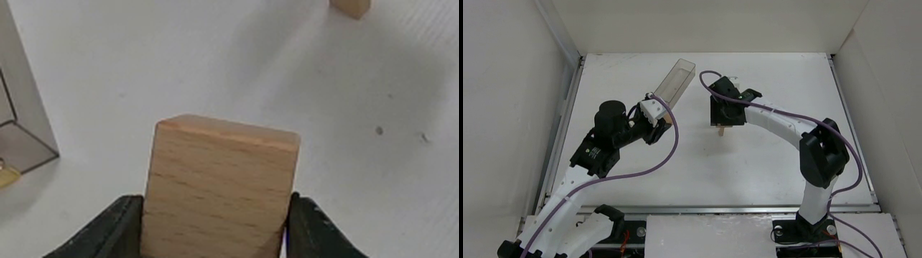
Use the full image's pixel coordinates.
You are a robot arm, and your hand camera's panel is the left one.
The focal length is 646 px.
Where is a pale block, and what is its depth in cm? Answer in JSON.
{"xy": [221, 198], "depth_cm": 13.2}
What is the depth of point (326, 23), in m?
0.435
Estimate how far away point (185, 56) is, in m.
0.446
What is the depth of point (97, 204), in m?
0.421
